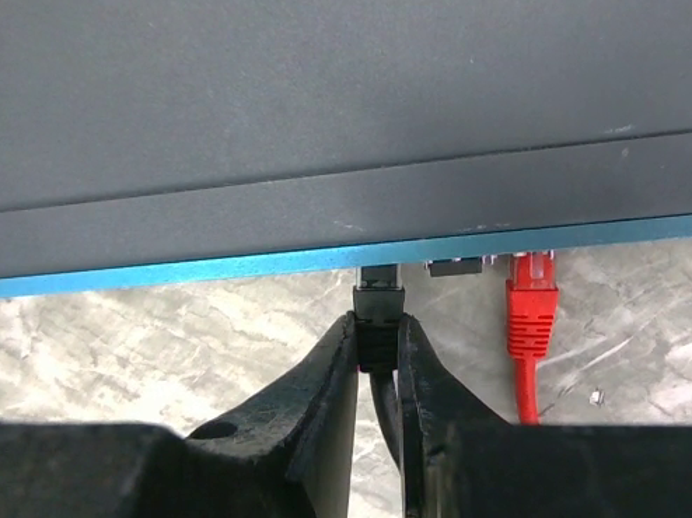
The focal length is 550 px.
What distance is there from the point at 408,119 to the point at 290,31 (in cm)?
2.6

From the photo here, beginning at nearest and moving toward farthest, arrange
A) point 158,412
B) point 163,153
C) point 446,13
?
point 446,13, point 163,153, point 158,412

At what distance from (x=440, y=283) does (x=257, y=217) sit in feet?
0.214

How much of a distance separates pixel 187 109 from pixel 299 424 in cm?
6.6

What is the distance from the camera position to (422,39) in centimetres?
9.7

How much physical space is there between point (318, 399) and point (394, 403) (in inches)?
2.65

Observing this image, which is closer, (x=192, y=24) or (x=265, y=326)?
(x=192, y=24)

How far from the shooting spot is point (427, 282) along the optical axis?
0.525ft

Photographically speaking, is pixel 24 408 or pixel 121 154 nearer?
pixel 121 154

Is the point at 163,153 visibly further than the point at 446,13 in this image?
Yes

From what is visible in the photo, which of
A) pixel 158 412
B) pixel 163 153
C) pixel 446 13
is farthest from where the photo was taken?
pixel 158 412

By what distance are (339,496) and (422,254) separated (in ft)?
0.161

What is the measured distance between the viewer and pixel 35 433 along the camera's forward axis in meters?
0.036

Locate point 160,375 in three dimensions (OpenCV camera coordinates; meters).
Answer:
(-0.062, 0.039, 0.191)

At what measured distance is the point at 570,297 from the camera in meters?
0.154

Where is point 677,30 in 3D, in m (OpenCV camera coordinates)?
(0.056, -0.039, 0.088)

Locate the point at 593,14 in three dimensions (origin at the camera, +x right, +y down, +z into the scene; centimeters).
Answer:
(4.2, -4.2, 9.0)

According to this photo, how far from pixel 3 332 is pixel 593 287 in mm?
192

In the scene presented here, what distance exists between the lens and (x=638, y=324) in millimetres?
152

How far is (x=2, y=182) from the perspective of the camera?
124 millimetres

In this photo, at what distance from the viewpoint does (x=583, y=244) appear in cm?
10.5

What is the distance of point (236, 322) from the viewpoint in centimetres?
17.8

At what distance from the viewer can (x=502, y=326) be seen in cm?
16.1
